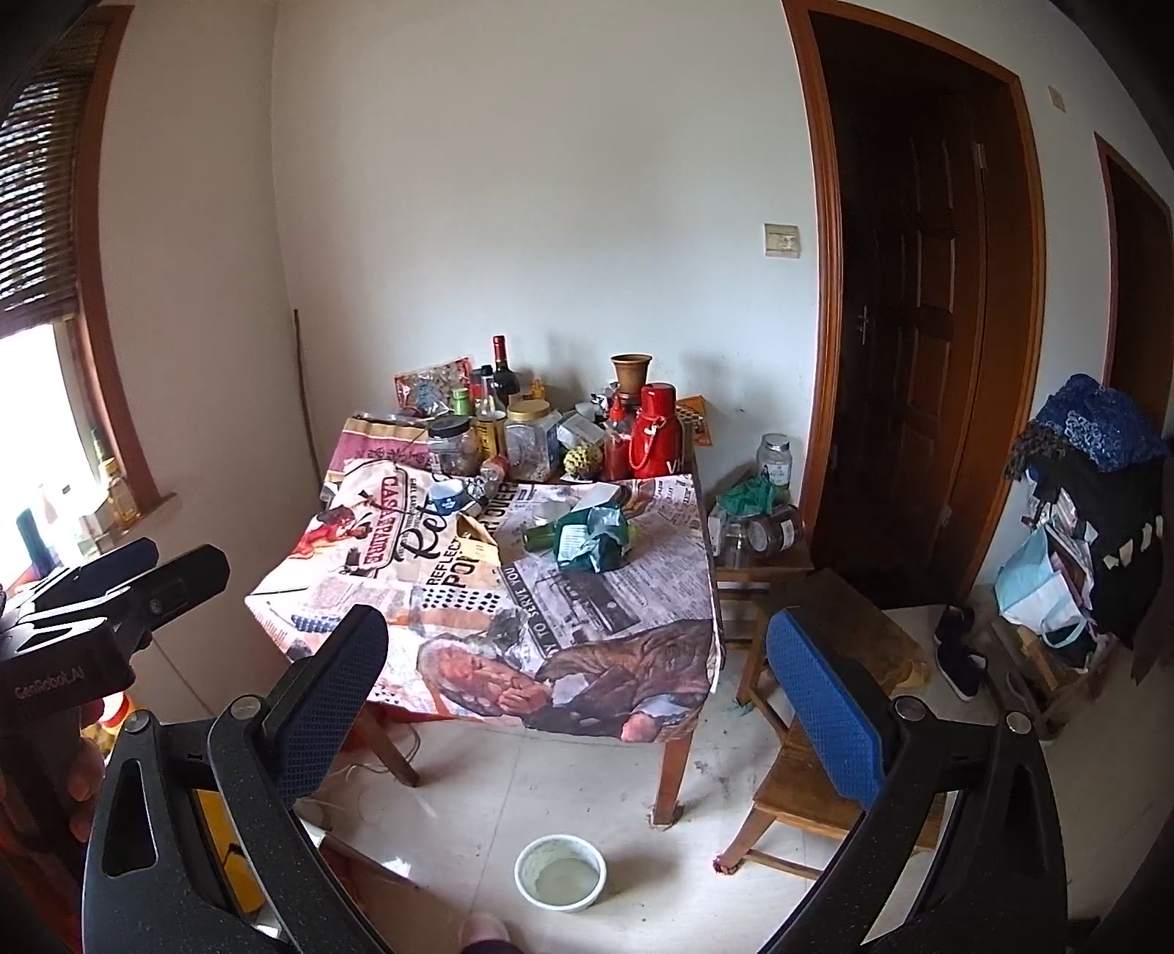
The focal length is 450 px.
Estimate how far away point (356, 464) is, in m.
0.92
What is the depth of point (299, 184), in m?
0.97
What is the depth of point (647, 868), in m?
0.77
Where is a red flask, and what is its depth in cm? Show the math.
Pixel: (658, 435)
Endpoints: (656, 382), (656, 476)
Span in the image = 476 - 382 = 94 px
True span: about 17.6 cm
Distance from the camera = focal length * true span / span in the image = 450 * 17.6 / 94 = 84.3 cm
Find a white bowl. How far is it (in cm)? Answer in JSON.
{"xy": [569, 856], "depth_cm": 77.4}
